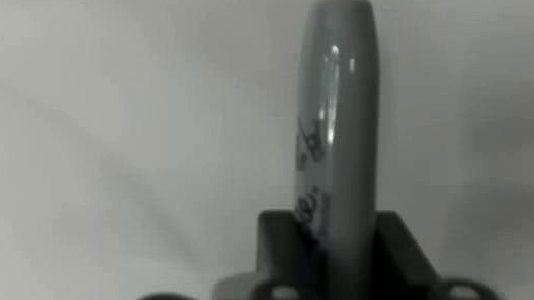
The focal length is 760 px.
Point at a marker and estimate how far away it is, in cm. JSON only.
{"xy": [337, 65], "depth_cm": 15.2}
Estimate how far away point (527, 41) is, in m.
0.205
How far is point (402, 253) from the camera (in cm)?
14.8
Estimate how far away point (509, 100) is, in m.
0.212
